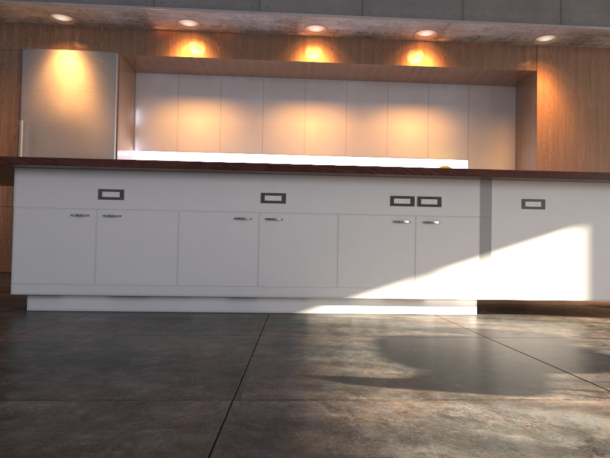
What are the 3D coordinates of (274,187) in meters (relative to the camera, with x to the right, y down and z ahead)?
(-0.35, -0.35, 3.45)

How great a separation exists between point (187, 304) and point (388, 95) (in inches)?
151

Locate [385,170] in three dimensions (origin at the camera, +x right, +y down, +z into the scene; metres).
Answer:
(0.37, -0.45, 3.38)

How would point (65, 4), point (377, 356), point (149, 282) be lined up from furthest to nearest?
point (65, 4) → point (149, 282) → point (377, 356)

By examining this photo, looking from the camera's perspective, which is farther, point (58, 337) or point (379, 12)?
point (379, 12)

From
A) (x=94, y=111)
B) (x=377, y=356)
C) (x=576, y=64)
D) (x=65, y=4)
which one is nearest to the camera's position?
(x=377, y=356)

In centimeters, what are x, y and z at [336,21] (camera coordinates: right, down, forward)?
(9, -218, 525)

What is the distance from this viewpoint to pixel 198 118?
6069 mm

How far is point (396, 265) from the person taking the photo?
349 centimetres

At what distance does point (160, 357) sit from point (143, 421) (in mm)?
768

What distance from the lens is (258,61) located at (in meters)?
5.64

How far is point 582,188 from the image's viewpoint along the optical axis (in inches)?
141

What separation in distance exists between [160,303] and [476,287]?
6.86 ft

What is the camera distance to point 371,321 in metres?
3.14

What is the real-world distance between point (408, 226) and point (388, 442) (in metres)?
2.48

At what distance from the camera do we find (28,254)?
3.34 m

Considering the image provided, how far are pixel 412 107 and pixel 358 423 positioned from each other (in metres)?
5.46

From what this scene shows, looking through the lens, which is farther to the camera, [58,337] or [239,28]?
[239,28]

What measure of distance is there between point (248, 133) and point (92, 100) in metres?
1.66

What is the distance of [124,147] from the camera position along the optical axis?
18.7ft

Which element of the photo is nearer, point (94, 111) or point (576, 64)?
point (94, 111)

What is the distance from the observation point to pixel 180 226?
3.41 meters

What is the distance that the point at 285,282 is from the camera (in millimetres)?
3441
